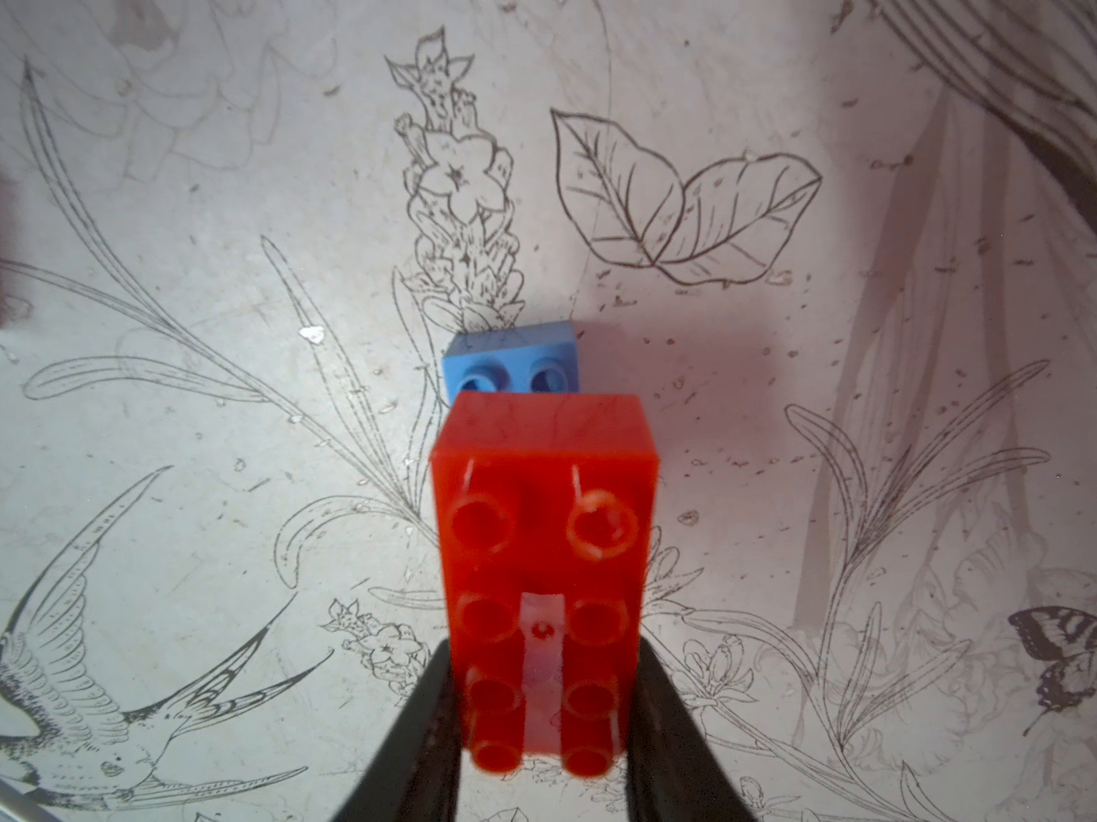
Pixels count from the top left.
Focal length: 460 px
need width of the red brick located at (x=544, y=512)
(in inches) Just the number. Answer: 1.2
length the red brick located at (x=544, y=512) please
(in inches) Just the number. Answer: 2.4
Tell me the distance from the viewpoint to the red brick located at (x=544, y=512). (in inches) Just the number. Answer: 2.6
